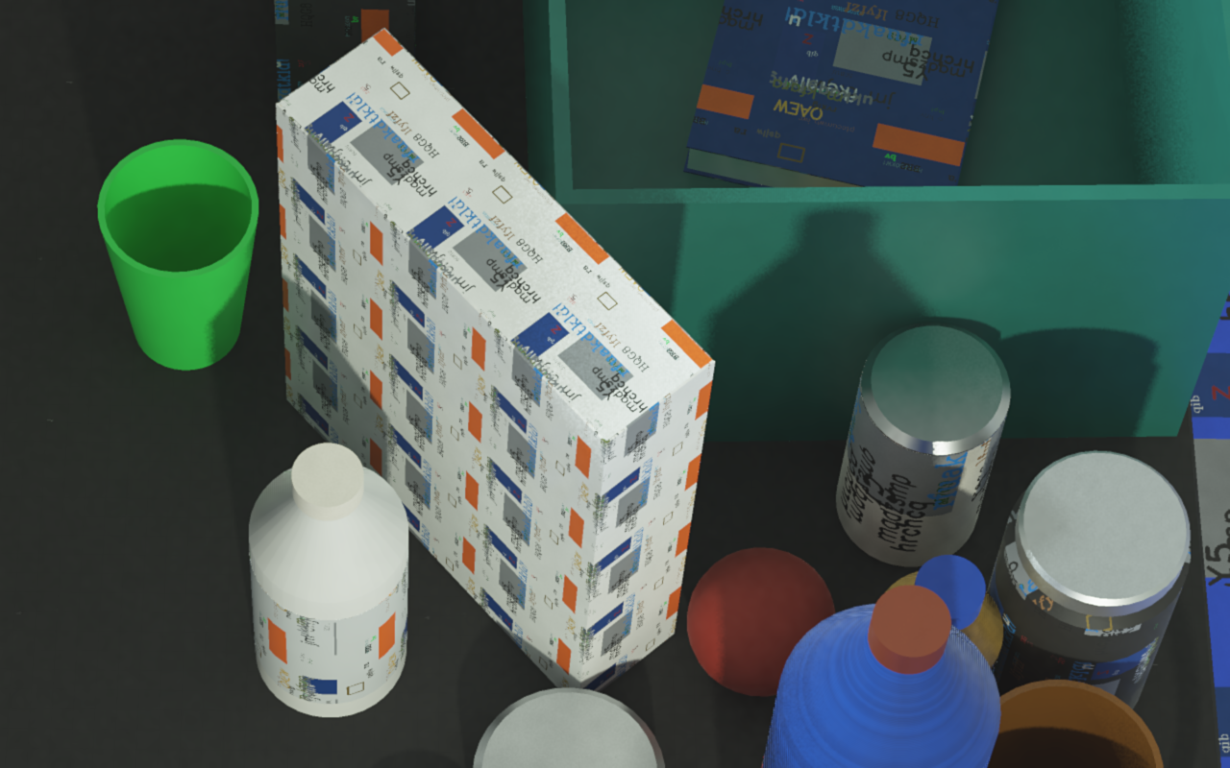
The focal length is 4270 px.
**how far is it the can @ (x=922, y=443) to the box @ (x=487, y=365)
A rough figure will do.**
0.2 m

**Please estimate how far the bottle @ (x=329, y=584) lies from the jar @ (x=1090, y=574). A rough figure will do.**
0.3 m

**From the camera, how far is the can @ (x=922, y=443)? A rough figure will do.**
1.9 m

